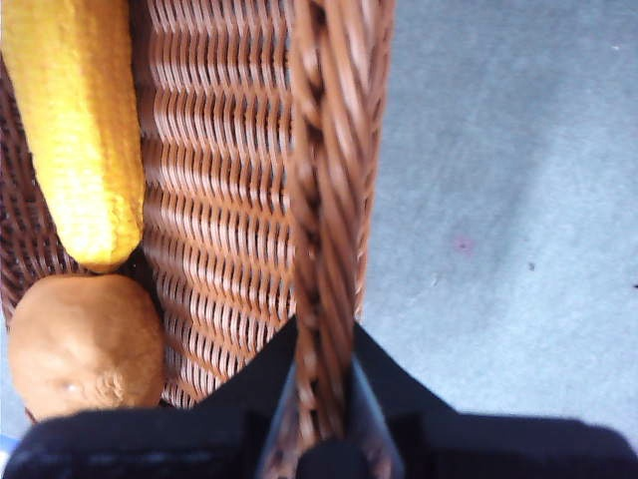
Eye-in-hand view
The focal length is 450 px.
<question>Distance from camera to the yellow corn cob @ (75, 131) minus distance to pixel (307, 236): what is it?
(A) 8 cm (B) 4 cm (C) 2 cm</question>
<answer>A</answer>
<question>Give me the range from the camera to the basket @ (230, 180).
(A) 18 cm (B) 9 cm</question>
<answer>A</answer>
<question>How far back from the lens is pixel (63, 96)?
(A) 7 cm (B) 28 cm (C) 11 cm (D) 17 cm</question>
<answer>D</answer>
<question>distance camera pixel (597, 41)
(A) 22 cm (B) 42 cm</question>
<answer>A</answer>
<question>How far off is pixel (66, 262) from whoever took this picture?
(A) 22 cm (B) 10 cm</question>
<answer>A</answer>
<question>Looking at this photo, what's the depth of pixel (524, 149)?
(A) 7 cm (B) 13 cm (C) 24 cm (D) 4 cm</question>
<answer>C</answer>
